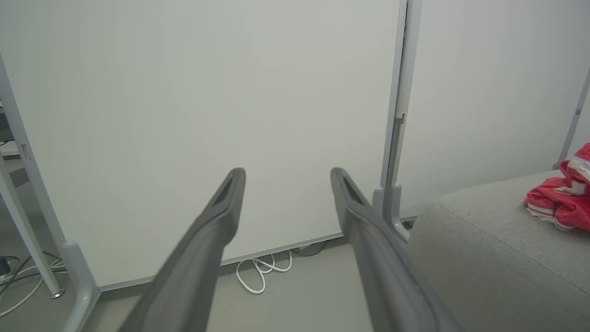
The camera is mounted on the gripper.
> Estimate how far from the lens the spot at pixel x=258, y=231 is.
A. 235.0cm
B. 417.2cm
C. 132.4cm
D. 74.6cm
D. 74.6cm
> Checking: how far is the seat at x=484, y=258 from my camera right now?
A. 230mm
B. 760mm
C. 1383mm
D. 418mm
D. 418mm
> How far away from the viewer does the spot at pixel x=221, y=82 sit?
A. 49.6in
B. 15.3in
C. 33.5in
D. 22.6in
D. 22.6in
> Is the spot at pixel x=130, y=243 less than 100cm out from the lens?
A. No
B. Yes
B. Yes
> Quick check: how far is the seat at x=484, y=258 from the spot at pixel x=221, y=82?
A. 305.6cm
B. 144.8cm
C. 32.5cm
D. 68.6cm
D. 68.6cm
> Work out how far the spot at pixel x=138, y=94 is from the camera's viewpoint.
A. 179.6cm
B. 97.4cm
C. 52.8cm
C. 52.8cm
